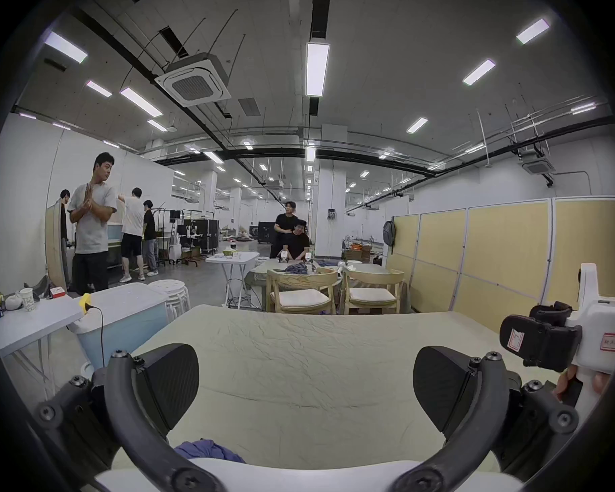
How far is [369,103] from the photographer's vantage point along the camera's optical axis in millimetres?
4848

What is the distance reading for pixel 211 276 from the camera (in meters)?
3.765

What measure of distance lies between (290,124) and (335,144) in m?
1.938

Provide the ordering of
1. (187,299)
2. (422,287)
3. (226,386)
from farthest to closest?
(422,287)
(187,299)
(226,386)

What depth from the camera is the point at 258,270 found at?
91.55 inches

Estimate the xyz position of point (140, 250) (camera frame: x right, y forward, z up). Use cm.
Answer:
(-357.5, 309.9, -5.9)

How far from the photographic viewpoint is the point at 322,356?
2.477ft

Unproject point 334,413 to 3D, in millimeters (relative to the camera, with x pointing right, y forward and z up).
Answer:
(84, 442, -520)

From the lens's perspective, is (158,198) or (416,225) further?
(158,198)

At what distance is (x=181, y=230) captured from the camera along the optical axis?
538.2 centimetres

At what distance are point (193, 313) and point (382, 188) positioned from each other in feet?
31.181

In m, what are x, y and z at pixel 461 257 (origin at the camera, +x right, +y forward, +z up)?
(1.587, 1.558, -0.110)

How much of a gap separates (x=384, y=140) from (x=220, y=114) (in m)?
6.713

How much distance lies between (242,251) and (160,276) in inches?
104.36

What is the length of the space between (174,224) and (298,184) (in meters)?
5.786

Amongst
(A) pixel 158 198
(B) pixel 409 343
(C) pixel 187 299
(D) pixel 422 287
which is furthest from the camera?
(A) pixel 158 198

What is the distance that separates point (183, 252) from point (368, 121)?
7.566 meters

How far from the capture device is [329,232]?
700.8cm

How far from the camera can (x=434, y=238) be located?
82.03 inches

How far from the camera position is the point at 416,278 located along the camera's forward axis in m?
2.402

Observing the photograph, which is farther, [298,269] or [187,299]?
[298,269]

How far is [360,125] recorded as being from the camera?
20.875 feet

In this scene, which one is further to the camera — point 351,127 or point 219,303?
point 351,127
